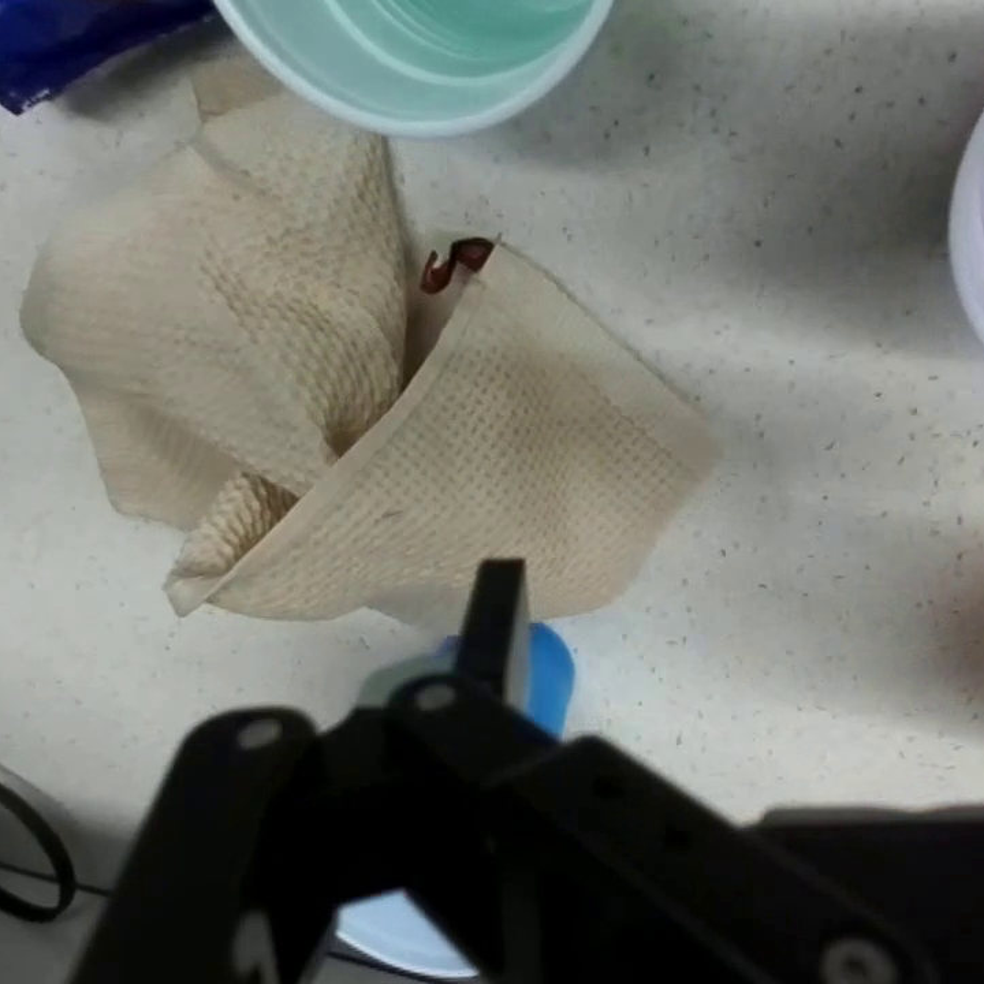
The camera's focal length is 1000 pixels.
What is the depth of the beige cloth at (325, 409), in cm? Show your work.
Physical size ≈ 20.2 cm
Endpoints: (101, 204), (553, 617)
Size in the image = √((553 - 101)² + (617 - 204)²) = 612 px
Depth = focal length · physical size / size in the image = 1000 · 20.2 / 612 = 33.0 cm
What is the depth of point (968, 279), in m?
0.208
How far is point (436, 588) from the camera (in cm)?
33.0
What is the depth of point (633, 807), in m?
0.089
